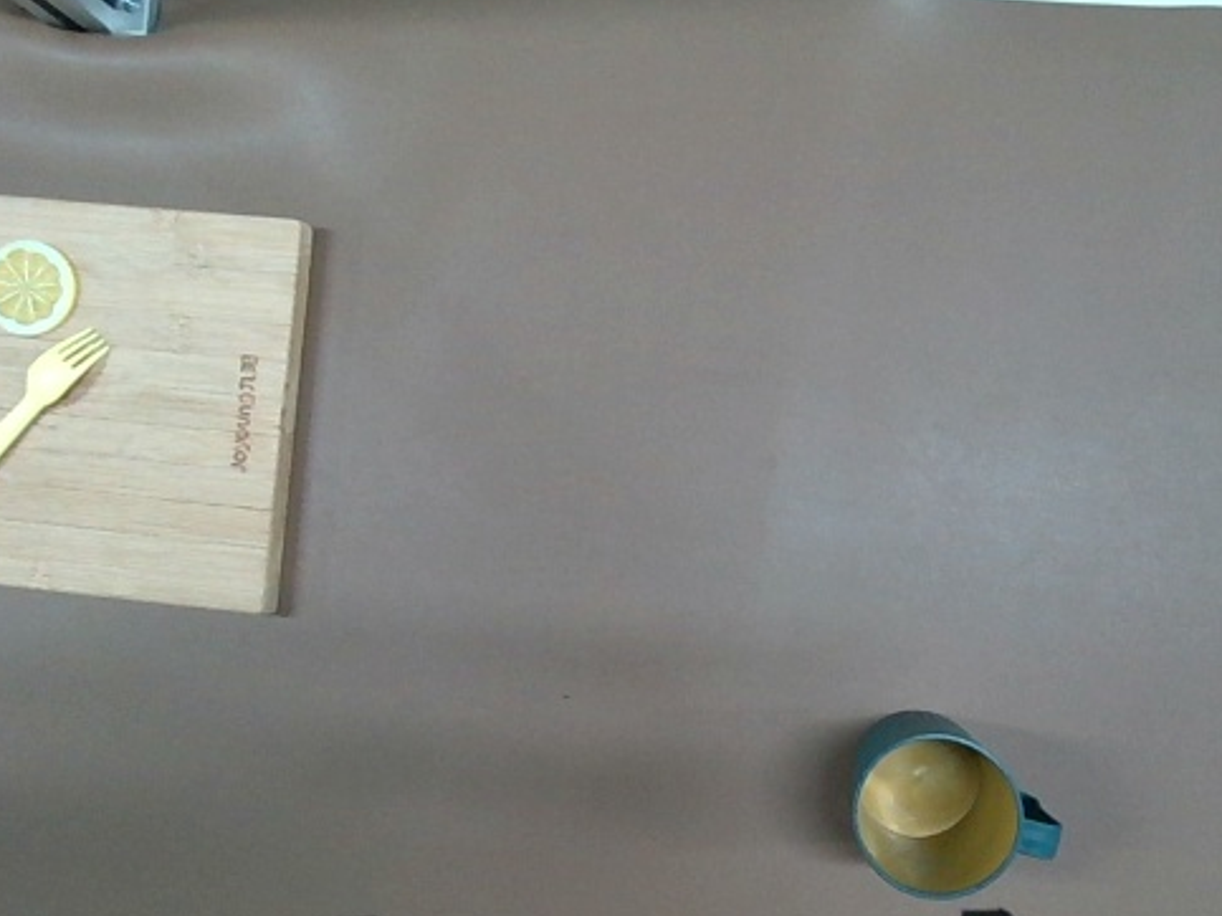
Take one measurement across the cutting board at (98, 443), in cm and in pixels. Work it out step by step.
Actual size: about 23.7 cm
Opposite edges: (86, 592), (119, 209)
Apparent size = sqrt((119 - 86)^2 + (592 - 209)^2) = 384 px
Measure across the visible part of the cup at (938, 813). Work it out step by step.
Actual size: about 9.0 cm
Opposite edges: (879, 871), (996, 759)
Apparent size = sqrt((996 - 879)^2 + (871 - 759)^2) = 162 px
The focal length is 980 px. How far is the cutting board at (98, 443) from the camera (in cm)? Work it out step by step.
Depth = focal length * actual size / apparent size = 980 * 23.7 / 384 = 60.5 cm
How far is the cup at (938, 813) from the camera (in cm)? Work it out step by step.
Depth = focal length * actual size / apparent size = 980 * 9.0 / 162 = 54.4 cm
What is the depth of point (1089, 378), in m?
0.565
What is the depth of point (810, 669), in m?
0.579
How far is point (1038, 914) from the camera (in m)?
0.570
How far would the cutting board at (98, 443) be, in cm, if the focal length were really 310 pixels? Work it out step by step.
Depth = focal length * actual size / apparent size = 310 * 23.7 / 384 = 19.1 cm
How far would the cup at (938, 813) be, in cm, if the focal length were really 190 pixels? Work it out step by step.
Depth = focal length * actual size / apparent size = 190 * 9.0 / 162 = 10.6 cm
